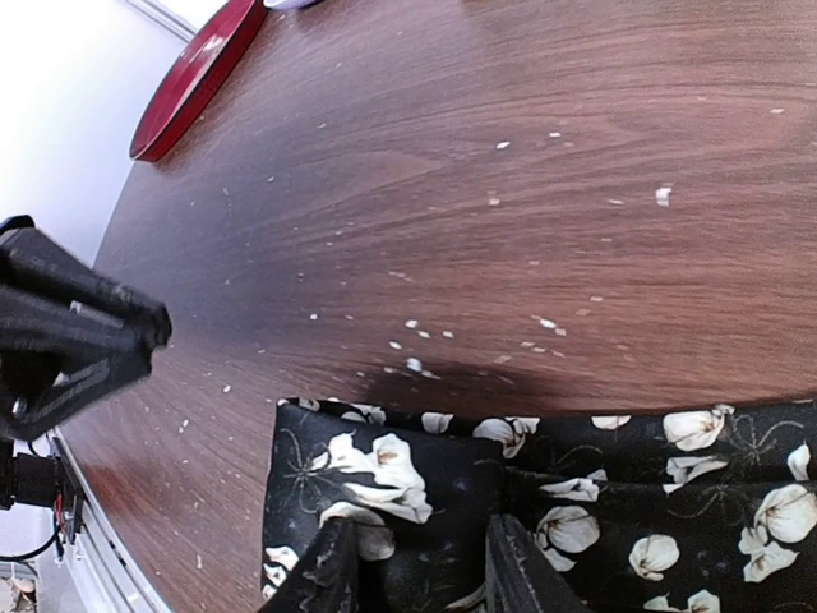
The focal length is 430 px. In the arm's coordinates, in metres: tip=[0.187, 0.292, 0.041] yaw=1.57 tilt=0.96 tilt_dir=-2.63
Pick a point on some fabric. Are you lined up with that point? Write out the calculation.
Fabric: pixel (673, 511)
Where the gripper would land if lowered vertically: (421, 537)
Gap right in the picture: about 0.055 m
Gap up in the picture: about 0.001 m
Picture right, in the arm's axes = (cos(yaw), sin(yaw)) = (cos(1.57), sin(1.57)) = (0.001, 1.000)
Picture up, in the arm's axes = (-sin(yaw), cos(yaw)) = (-1.000, 0.001)
Move = gap right * picture right + gap up * picture up = 0.055 * (0.001, 1.000) + 0.001 * (-1.000, 0.001) = (-0.001, 0.055) m
Target = tip + move = (0.187, 0.292) + (-0.001, 0.055) = (0.186, 0.347) m
Distance to move = sqrt((-0.001)^2 + 0.055^2) = 0.055 m
Lined up (within 0.02 m)? 0.055 >= 0.02, so no
